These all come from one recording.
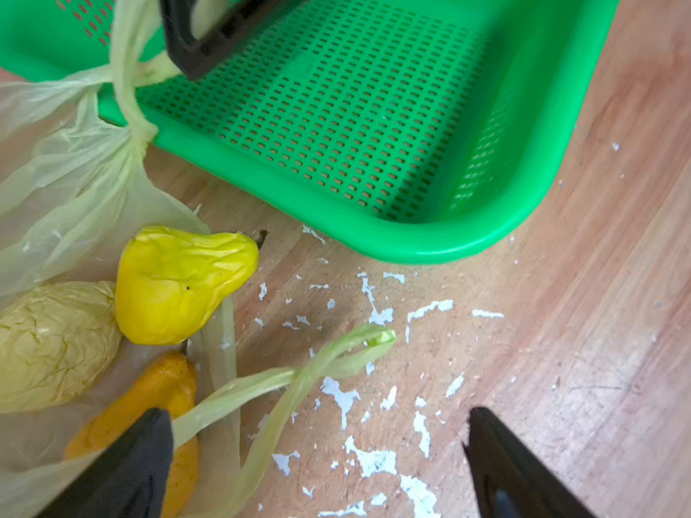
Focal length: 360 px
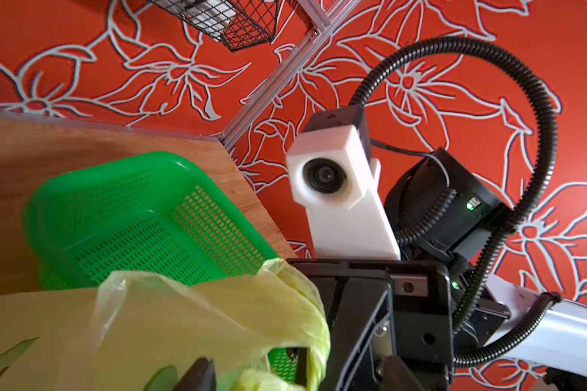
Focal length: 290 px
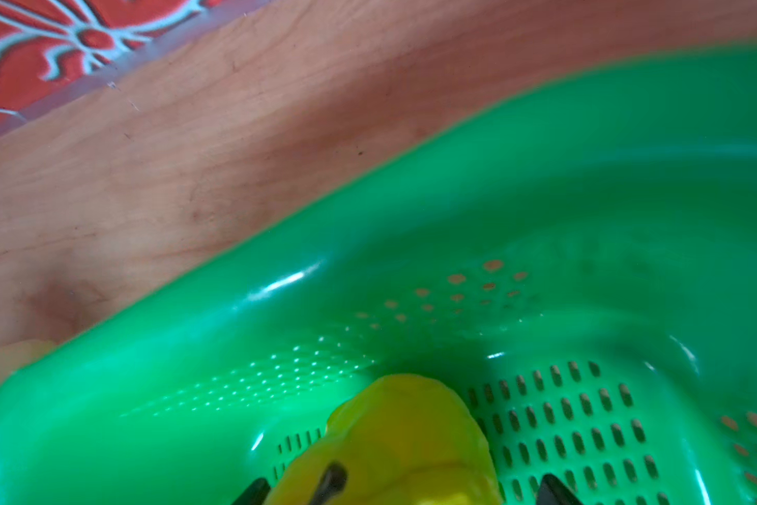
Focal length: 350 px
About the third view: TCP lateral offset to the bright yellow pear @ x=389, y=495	0.5 centimeters to the left.
